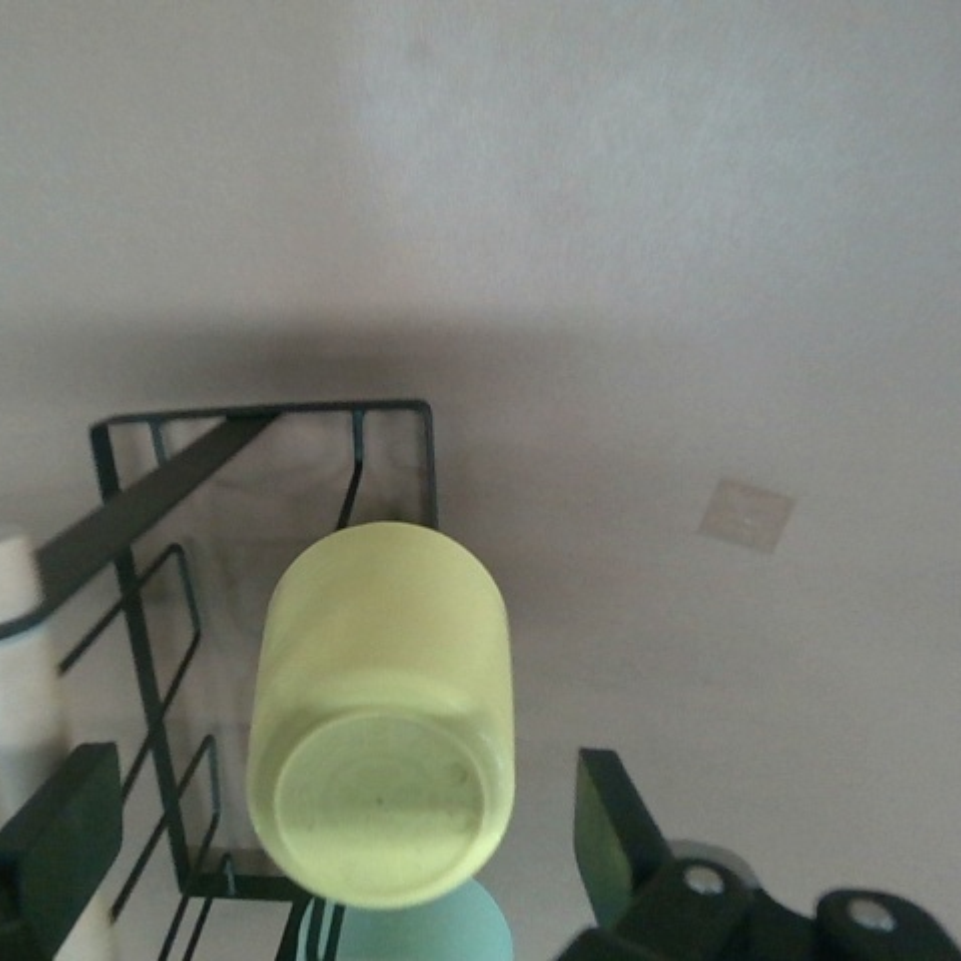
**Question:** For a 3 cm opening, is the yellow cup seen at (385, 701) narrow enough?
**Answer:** no

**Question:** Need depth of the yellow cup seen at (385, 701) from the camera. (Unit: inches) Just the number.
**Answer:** 6.0

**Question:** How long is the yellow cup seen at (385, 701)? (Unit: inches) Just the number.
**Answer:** 3.6

